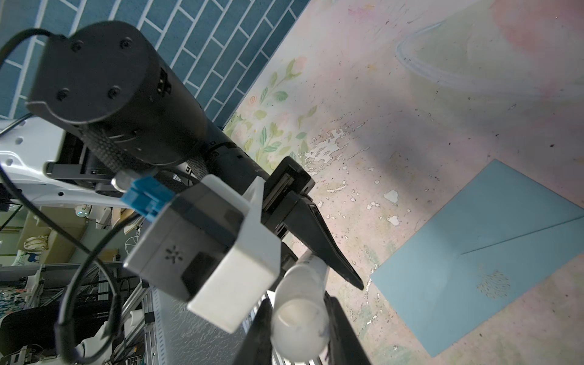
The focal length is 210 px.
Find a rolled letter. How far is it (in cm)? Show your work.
Location: (300, 318)
Edges: (272, 306), (326, 306)
Apparent size = 326 - 272 = 54 px
True size: about 2.1 cm
Distance = focal length * true size / apparent size = 210 * 2.1 / 54 = 8.2 cm
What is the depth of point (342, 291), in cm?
33.8
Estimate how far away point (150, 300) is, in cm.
69.7
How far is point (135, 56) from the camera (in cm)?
10.6
